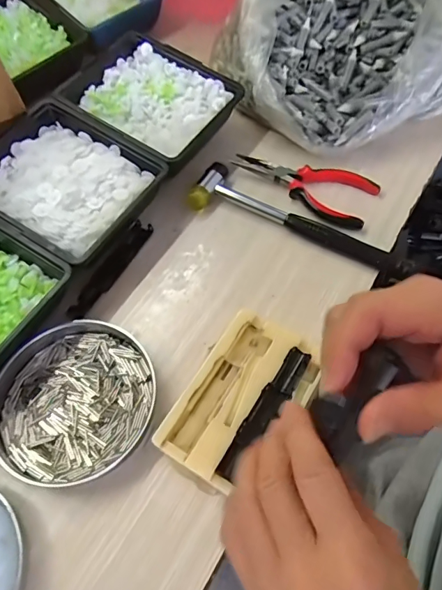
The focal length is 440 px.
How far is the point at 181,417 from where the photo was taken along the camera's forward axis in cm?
35.4

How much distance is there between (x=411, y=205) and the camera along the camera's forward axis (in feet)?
1.553

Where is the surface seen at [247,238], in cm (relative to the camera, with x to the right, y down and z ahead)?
(2.7, -5.8, 45.3)

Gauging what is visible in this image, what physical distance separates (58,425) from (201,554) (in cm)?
15.1

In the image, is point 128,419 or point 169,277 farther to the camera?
point 169,277

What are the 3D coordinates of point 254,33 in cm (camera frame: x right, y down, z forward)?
(3.6, -28.4, 47.8)

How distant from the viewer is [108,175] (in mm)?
443

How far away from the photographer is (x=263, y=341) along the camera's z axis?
0.380 metres

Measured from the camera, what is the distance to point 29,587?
313mm

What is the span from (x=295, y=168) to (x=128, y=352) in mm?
270

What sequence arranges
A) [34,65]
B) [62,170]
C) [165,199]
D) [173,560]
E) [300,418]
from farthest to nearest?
[34,65], [165,199], [62,170], [173,560], [300,418]

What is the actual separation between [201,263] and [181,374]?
0.119 meters

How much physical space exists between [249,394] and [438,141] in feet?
1.303

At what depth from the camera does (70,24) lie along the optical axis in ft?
1.937

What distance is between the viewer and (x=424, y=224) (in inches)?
25.82

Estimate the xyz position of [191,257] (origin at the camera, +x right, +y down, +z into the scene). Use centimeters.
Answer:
(-3.0, -3.8, 45.1)

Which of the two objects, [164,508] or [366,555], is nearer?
[366,555]

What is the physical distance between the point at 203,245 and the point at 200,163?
0.110 metres

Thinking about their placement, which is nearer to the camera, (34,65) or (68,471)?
(68,471)

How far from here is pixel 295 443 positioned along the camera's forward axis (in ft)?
0.702

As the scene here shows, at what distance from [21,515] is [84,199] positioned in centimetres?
28.2

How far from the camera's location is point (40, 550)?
0.326 metres

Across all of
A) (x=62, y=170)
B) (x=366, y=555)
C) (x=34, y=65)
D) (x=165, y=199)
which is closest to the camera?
(x=366, y=555)
